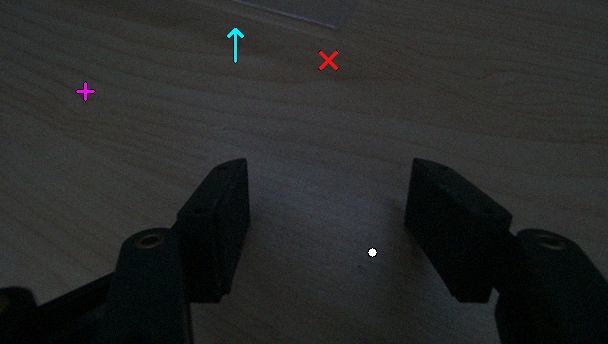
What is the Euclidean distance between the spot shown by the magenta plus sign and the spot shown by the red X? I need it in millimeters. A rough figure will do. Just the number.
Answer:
112
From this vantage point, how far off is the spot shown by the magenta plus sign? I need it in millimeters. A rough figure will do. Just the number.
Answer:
141
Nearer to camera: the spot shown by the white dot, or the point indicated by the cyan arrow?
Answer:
spot shown by the white dot
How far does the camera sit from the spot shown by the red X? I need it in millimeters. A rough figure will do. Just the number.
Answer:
149
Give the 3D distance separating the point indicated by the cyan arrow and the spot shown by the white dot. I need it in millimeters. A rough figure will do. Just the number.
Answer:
130
